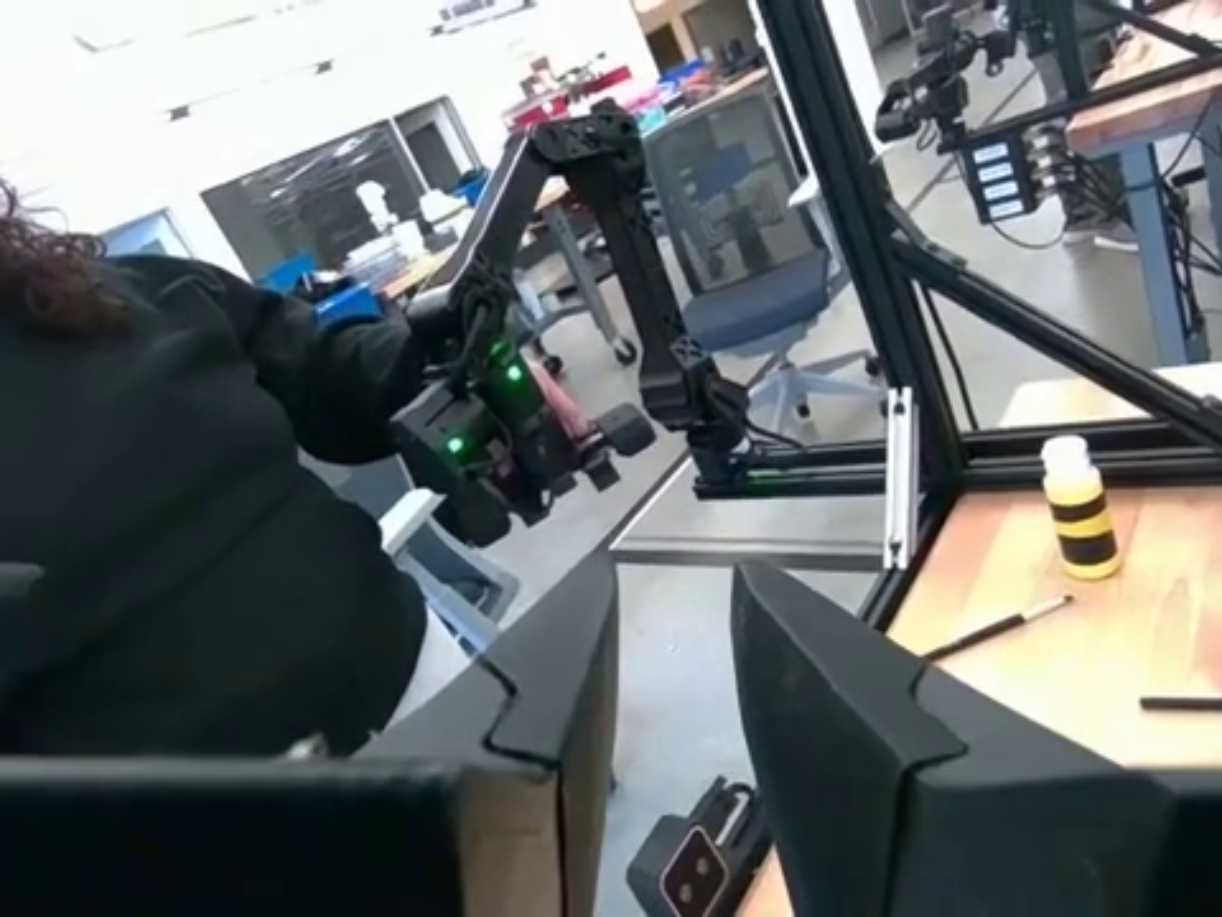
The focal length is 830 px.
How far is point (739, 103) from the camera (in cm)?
287.0
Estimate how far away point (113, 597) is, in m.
0.515
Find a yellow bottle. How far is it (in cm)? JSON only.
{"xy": [1075, 492], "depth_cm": 54.1}
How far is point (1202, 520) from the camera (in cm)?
56.8
